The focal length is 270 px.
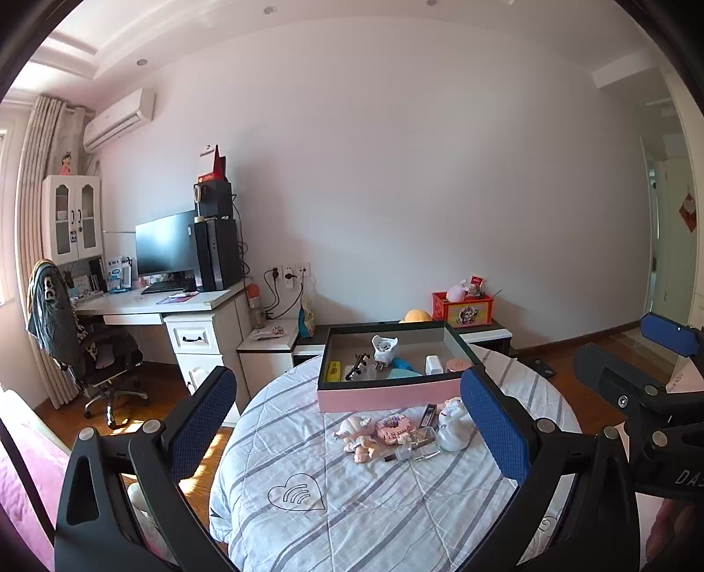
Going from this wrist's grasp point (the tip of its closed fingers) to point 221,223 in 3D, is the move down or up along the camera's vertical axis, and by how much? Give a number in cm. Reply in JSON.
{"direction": "up", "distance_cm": 38.1}

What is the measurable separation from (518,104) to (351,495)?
223.8 cm

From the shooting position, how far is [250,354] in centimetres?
129.0

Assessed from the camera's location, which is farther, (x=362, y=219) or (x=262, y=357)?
(x=362, y=219)

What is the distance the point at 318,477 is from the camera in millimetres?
273

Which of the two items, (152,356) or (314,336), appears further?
(152,356)

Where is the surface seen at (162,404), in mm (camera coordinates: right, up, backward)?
(-1226, -760, -1381)

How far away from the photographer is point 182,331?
1.101 meters

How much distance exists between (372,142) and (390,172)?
212 mm

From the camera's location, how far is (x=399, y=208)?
1.494m

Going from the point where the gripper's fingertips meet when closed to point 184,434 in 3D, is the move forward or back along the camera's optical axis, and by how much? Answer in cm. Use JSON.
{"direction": "back", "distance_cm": 6.7}

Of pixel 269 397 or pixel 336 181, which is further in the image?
pixel 336 181

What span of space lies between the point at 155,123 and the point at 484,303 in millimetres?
2570

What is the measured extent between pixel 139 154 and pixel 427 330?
224.2cm

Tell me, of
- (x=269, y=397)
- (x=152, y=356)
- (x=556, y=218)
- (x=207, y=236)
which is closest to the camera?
(x=269, y=397)

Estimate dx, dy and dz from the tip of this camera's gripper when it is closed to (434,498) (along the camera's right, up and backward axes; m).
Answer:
(0.098, -0.197, -0.093)

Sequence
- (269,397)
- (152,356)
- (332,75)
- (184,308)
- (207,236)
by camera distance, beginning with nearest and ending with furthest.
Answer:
1. (269,397)
2. (184,308)
3. (207,236)
4. (332,75)
5. (152,356)

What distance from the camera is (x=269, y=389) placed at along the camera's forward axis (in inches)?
18.82

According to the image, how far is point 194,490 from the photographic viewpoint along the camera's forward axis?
798 mm

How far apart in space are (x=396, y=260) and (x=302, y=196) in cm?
66.1

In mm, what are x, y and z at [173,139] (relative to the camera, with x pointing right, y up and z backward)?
(-1212, 1054, -1398)

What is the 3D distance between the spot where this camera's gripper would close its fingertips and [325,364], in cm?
37.7

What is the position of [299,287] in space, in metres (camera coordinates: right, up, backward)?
(-0.276, 0.014, -1.582)

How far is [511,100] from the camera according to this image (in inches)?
50.88

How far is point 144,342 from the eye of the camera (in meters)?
1.761

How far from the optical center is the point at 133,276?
1587 millimetres

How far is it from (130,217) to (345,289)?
5.650 feet
